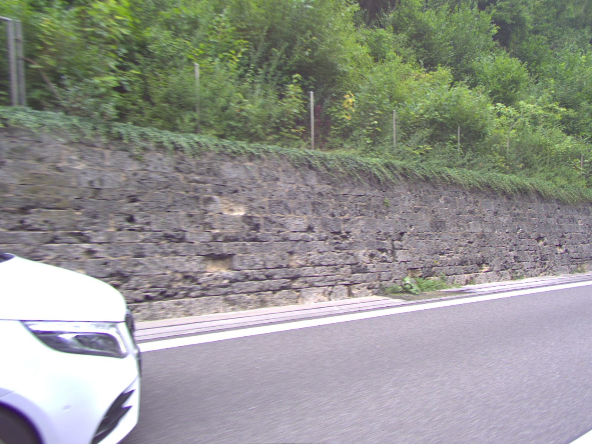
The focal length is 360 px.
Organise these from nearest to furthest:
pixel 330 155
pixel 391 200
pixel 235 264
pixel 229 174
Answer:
pixel 235 264 < pixel 229 174 < pixel 330 155 < pixel 391 200

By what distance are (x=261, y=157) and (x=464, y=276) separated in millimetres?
5934

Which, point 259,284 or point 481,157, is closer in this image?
point 259,284

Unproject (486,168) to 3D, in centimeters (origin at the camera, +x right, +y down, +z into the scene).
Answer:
(565, -153, 1090)

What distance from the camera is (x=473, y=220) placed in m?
10.0

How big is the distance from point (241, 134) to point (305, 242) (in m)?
2.52

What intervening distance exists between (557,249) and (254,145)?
35.6 ft

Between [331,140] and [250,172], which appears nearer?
[250,172]

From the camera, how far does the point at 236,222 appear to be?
6.34 m

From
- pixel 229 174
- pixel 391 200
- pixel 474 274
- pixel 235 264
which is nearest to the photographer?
pixel 235 264

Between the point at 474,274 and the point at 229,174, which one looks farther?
the point at 474,274

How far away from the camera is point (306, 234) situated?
7072 mm

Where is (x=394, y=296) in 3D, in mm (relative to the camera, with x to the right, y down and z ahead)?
(1959, 1426, 7263)

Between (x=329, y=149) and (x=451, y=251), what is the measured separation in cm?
397

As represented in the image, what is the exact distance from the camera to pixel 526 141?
13.4 meters

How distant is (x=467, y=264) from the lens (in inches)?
368

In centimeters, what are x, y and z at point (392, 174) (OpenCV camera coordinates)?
(232, -110, 880)

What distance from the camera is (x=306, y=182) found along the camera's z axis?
7401 mm

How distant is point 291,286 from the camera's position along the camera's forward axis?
21.7 feet

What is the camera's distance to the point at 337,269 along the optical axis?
7.25m

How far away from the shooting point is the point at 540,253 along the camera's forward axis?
37.7 feet

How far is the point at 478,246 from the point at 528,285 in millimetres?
1451

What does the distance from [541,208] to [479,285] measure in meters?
5.28
